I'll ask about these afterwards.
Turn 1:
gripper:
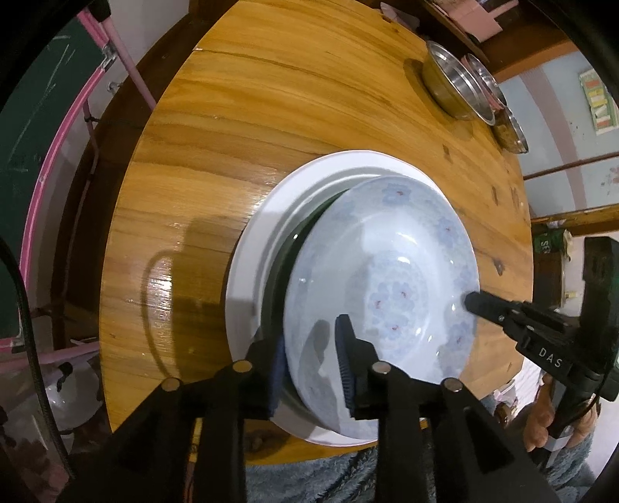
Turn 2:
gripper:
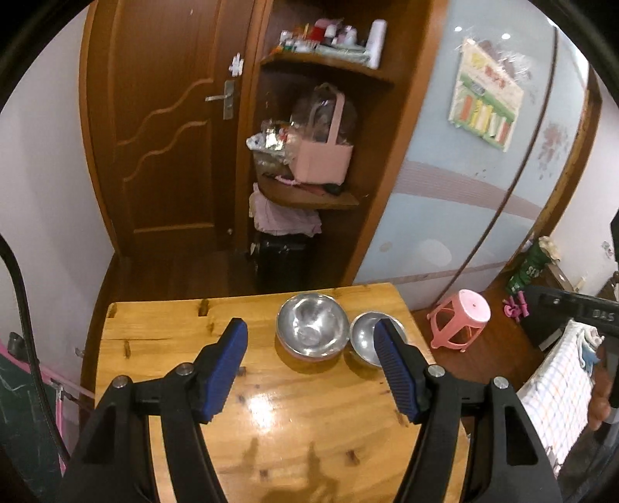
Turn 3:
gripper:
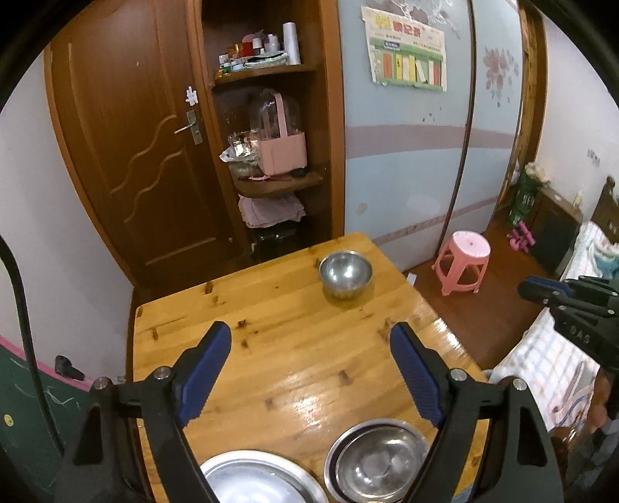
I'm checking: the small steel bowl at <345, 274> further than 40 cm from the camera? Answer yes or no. Yes
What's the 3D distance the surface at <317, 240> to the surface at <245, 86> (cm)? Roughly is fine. 88 cm
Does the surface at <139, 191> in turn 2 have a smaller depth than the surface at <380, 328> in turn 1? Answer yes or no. No
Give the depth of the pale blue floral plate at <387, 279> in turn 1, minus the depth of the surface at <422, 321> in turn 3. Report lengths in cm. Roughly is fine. -28 cm
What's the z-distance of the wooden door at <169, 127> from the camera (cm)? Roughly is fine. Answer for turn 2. 85 cm
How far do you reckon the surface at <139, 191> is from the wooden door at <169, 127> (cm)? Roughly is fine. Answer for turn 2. 40 cm
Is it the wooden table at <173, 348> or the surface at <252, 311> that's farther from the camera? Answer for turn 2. The surface at <252, 311>
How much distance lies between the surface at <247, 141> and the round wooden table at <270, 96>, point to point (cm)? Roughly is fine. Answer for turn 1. 5 cm
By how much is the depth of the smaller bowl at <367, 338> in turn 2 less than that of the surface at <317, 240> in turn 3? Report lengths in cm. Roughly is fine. 71 cm
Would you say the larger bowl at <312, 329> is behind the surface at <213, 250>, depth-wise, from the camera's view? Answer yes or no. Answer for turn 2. No
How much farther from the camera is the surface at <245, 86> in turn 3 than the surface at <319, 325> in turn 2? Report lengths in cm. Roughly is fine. 53 cm
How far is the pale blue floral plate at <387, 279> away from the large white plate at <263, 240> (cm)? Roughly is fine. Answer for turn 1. 9 cm
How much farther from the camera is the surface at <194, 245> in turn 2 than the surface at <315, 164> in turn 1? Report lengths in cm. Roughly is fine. 123 cm
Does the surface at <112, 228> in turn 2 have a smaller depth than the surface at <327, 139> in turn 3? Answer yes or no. No
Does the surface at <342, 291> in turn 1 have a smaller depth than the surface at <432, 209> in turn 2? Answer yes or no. Yes
